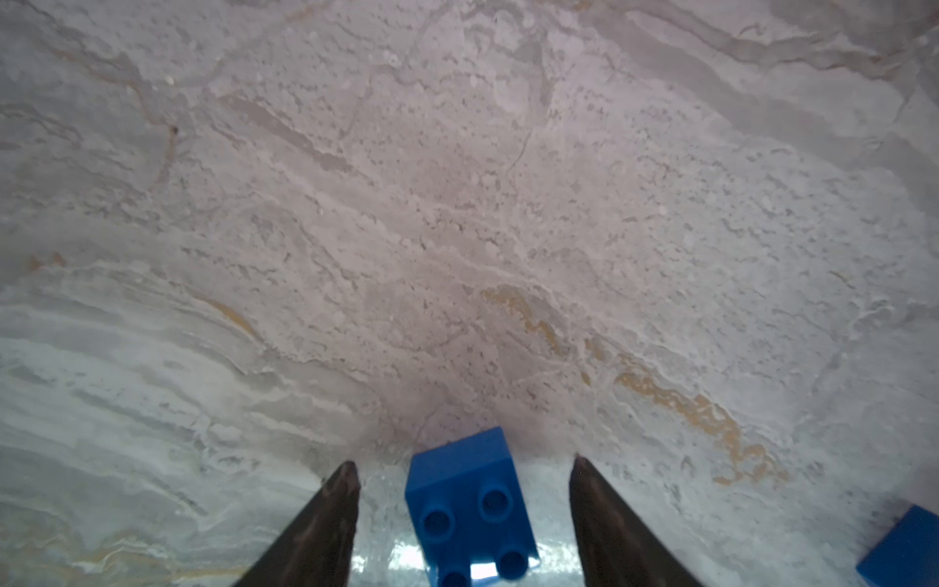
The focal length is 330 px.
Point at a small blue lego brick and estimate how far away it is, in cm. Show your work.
Location: (464, 492)
Edges: (415, 529), (522, 499)
Size in pixels = √((522 − 415)² + (529 − 499)²) = 111 px
Actual size ≈ 2.9 cm
Depth = focal length × actual size / size in pixels = 330 × 2.9 / 111 = 8.6 cm
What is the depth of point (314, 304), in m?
0.108
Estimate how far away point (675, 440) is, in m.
0.115
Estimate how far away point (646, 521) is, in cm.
11.4
